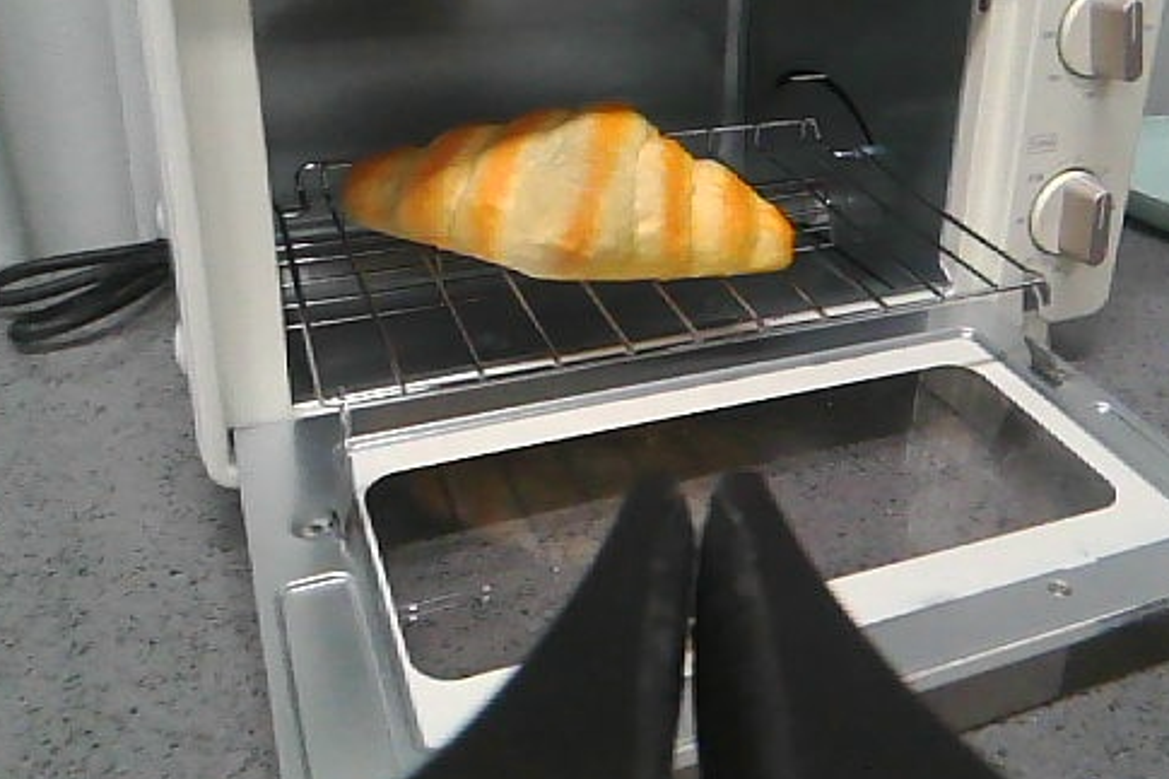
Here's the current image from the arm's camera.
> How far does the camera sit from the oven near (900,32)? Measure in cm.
Approx. 49.3 centimeters
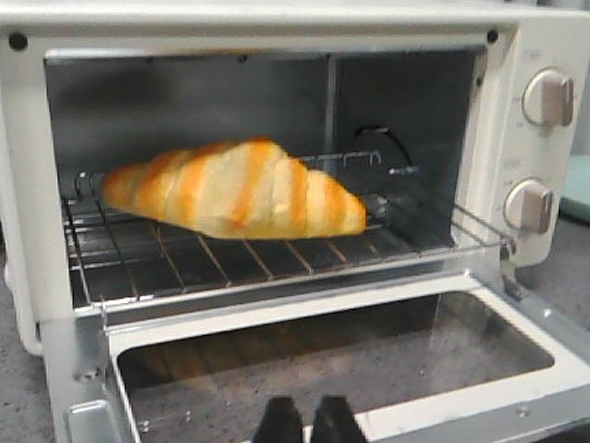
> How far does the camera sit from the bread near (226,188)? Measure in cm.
Approx. 35.8 centimeters
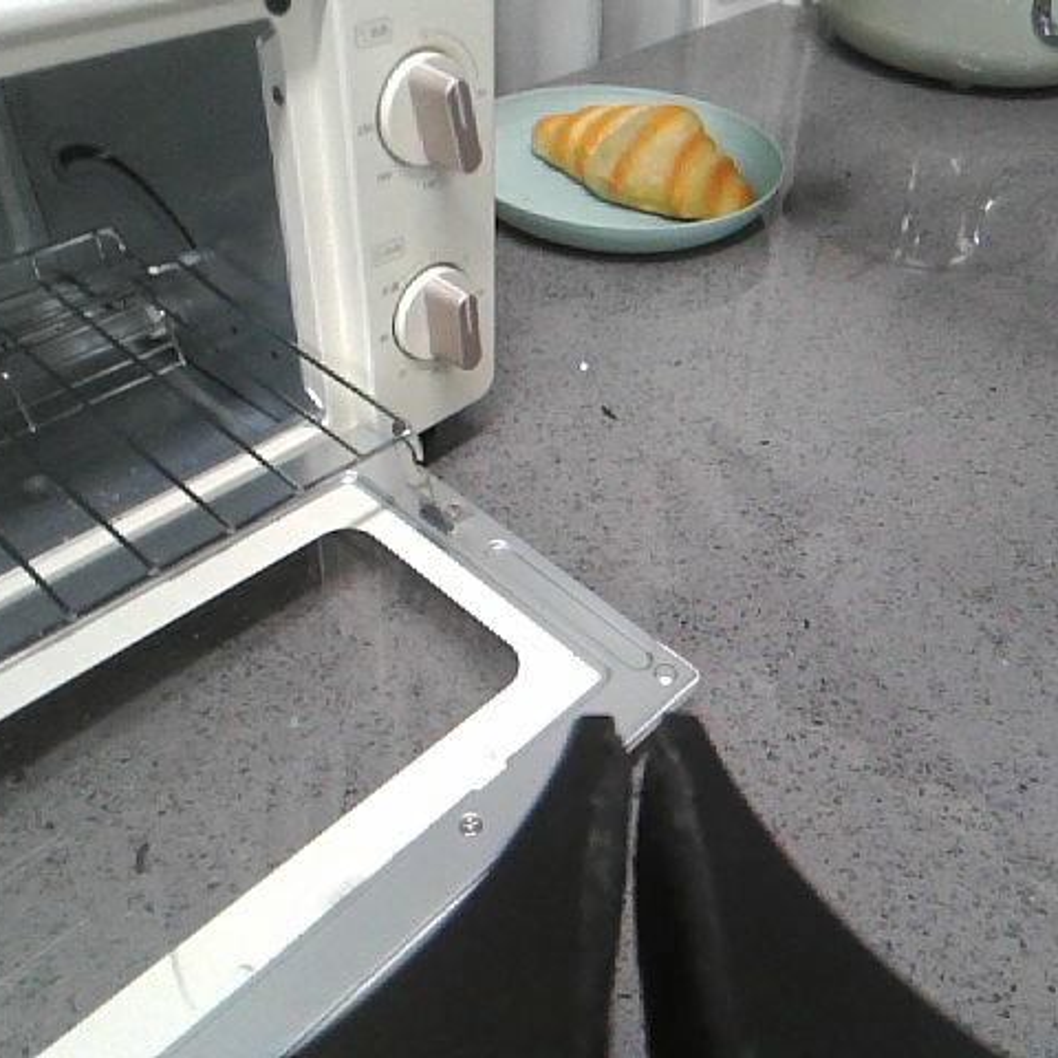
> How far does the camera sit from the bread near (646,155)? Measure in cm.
Approx. 62.0 centimeters
